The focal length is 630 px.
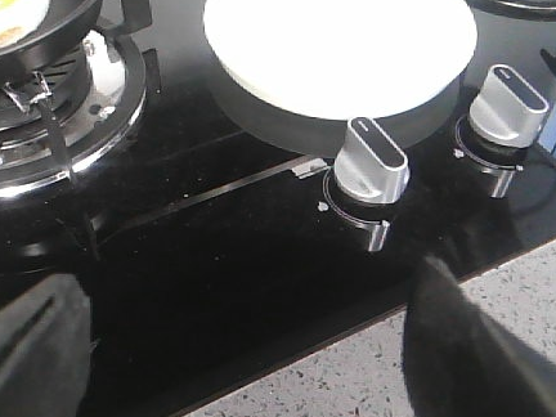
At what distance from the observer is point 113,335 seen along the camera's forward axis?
29.6 cm

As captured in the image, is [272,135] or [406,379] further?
[272,135]

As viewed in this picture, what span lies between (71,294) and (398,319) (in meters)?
0.233

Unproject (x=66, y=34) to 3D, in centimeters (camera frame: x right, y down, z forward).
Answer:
(-10.5, -8.7, 30.9)

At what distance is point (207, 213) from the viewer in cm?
34.4

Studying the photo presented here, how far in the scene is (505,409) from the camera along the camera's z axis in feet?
0.274

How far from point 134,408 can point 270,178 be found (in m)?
0.146

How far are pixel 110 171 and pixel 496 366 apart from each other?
0.304 m

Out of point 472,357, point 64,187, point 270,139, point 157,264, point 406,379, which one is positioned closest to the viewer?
point 472,357

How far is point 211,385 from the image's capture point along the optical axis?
0.283 metres

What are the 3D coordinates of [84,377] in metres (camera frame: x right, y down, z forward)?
(-0.033, 0.029, 0.108)

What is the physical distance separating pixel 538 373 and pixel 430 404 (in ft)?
0.085

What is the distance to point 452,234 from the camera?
1.118ft

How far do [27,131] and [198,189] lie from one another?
0.103m

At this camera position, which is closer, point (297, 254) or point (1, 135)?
point (297, 254)

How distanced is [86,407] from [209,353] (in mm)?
57

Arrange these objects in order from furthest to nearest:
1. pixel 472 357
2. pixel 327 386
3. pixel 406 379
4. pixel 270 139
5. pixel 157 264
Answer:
1. pixel 270 139
2. pixel 157 264
3. pixel 327 386
4. pixel 406 379
5. pixel 472 357

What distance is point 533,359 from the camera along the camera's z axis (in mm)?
84

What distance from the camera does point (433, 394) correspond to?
103 millimetres

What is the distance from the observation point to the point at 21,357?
3.35 inches

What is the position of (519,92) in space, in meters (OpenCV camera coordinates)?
(0.137, -0.066, 0.360)

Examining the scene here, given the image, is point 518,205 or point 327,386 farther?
point 518,205

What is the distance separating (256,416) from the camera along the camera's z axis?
0.280m
